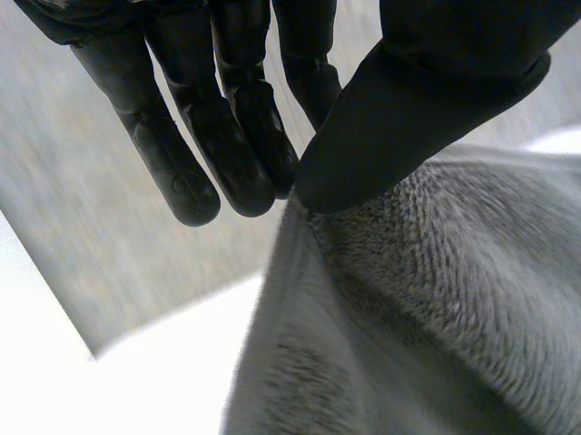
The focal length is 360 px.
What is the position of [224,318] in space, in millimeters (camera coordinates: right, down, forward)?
(-122, 179, 650)

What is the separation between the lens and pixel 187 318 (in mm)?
700

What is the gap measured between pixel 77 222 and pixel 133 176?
0.441ft

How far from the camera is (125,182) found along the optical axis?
0.669m

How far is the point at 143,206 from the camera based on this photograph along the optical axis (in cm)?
68.4

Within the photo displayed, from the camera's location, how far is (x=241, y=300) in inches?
27.06

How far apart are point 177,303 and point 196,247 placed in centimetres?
12.3

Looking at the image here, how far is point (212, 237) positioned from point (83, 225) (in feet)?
0.790

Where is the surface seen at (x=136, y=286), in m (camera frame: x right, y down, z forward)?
(-0.308, 0.132, 0.707)

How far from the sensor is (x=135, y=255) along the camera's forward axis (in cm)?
69.7

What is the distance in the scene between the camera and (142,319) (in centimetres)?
72.1

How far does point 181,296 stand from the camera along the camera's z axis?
73.2cm

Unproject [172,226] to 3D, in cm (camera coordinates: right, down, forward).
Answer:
(-23.4, 1.1, 70.4)

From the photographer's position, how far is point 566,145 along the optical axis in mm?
812

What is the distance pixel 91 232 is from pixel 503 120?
94.4 cm

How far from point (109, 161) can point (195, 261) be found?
9.82 inches

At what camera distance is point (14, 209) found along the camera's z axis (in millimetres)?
631

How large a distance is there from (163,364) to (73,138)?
16.91 inches
